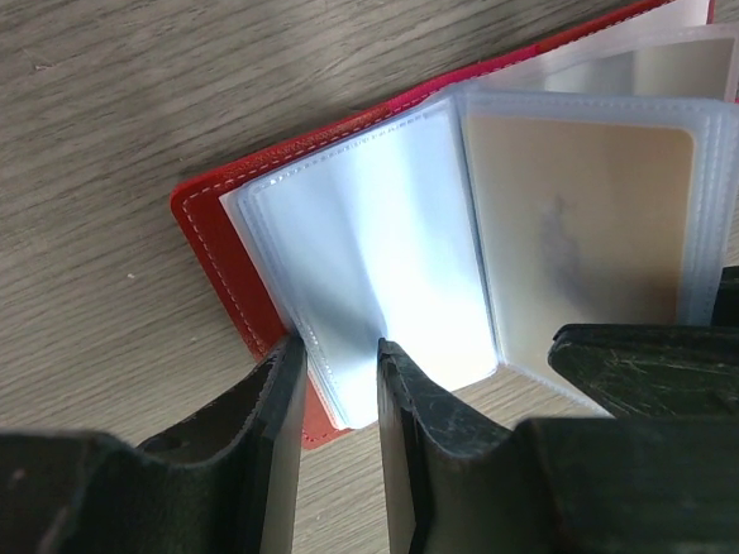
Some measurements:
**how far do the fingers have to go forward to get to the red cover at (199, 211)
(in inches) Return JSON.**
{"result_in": 0.4}

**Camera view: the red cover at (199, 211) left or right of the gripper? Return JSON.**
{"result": "left"}

